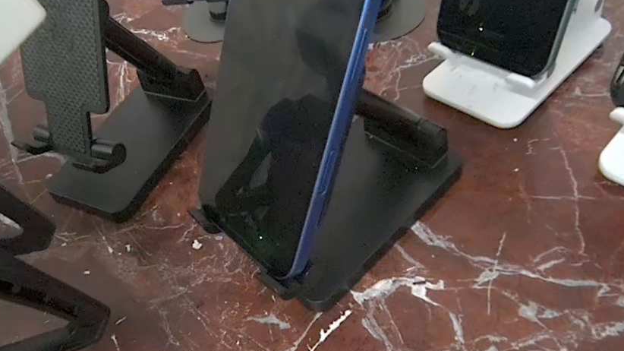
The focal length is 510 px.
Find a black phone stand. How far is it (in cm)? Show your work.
Location: (397, 173)
Edge pixels: (312, 309), (420, 117)
Apparent size = sqrt((420 - 312)^2 + (309 - 117)^2) = 220 px
Actual size ≈ 11.0 cm
Depth = focal length * actual size / apparent size = 510 * 11.0 / 220 = 25.5 cm
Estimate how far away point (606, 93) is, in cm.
29.4
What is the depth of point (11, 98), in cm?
43.5
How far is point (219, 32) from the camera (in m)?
0.43
